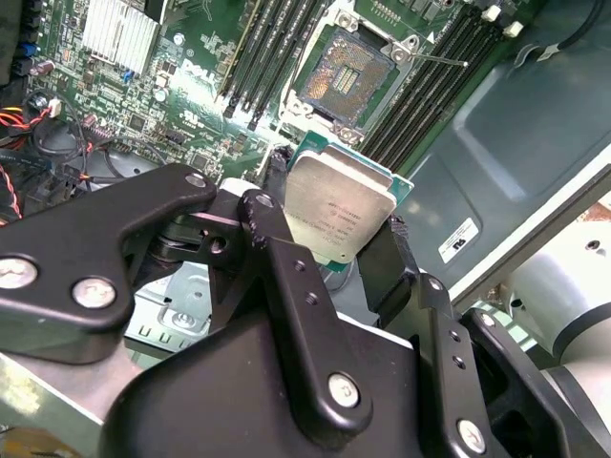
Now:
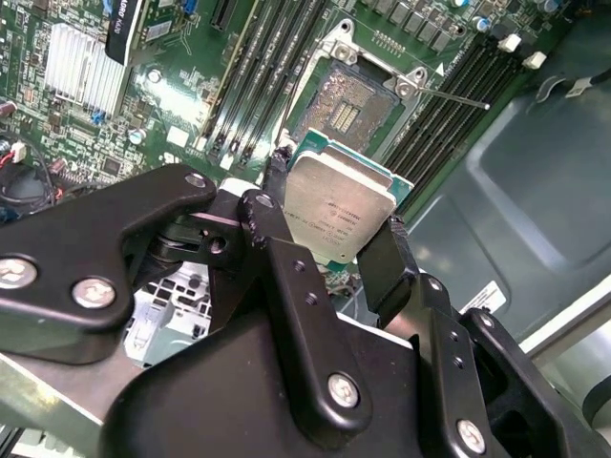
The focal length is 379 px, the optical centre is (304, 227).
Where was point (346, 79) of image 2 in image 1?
[347, 45]
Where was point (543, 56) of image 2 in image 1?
[520, 26]
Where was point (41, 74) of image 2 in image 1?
[78, 36]
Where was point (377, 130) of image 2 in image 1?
[374, 92]
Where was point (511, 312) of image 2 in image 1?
[481, 239]
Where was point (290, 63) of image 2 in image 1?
[299, 29]
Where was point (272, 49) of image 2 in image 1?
[283, 16]
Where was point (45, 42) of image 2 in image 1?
[83, 6]
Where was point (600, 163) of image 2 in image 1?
[559, 114]
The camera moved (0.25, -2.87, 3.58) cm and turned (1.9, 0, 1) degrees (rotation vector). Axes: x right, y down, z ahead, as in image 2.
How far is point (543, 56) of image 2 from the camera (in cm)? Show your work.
Match in image 1: (520, 26)
Lens distortion: small
Corrected for the turn = (520, 26) rotated by (-1.9, 0, -1) degrees = (513, 38)
Disparity in x = 513 - 543 = -30 px
Pixels from centre = 513 - 304 = 209 px
Depth = (focal length * move right - pixels from centre * move ahead) / disparity = (379 * 0.25 - 209 * 3.58) / (-30) = (94.75 - 748.22) / (-30) = -653.47 / (-30) = 21.8 cm
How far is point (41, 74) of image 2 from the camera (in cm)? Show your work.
Match in image 1: (78, 36)
Lens distortion: small
Corrected for the turn = (78, 36) rotated by (-1.9, 0, -1) degrees = (78, 55)
Disparity in x = 78 - 41 = 37 px
Pixels from centre = 78 - 304 = -226 px
Depth = (focal length * move right - pixels from centre * move ahead) / disparity = (379 * 0.25 - (-226) * 3.58) / 37 = (94.75 - (-809.08)) / 37 = 903.83 / 37 = 24.4 cm
